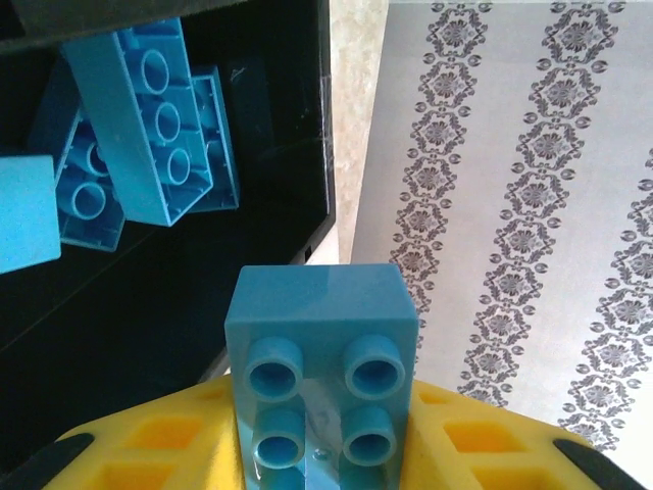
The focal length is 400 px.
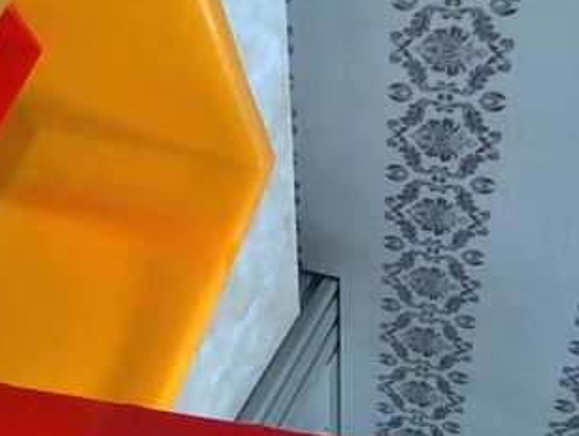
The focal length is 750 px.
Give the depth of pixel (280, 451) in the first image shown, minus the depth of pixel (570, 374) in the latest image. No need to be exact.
-49 cm
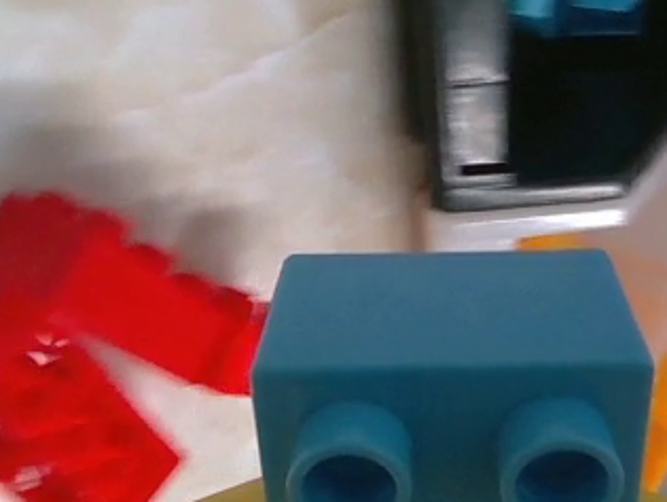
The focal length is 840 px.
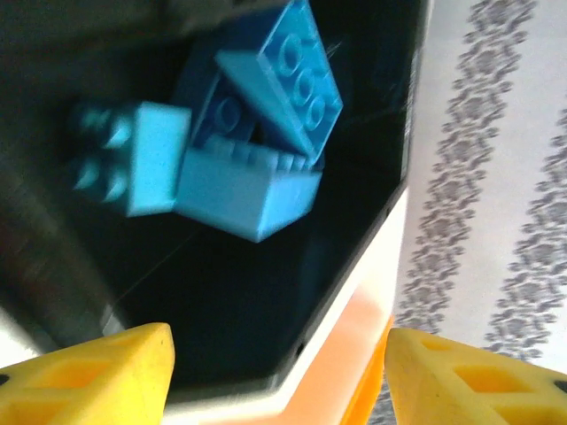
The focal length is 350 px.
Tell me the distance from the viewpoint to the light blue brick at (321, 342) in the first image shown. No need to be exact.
about 7 cm
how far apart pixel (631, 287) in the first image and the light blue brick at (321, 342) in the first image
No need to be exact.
about 55 cm
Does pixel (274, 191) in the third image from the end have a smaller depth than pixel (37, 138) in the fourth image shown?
no
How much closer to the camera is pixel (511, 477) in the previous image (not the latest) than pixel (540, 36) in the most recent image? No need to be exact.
37 cm
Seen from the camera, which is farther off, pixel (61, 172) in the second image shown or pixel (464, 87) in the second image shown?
pixel (464, 87) in the second image shown
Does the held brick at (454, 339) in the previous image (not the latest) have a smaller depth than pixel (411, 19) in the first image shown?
yes
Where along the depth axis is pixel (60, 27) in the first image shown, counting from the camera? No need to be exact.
about 7 cm
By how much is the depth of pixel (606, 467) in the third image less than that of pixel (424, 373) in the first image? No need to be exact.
54 cm
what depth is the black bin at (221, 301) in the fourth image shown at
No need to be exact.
about 14 cm
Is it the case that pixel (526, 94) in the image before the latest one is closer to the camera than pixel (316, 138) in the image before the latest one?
no
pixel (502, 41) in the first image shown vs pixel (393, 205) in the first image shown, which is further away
pixel (393, 205) in the first image shown
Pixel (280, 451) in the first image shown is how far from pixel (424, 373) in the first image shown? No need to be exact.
about 58 cm
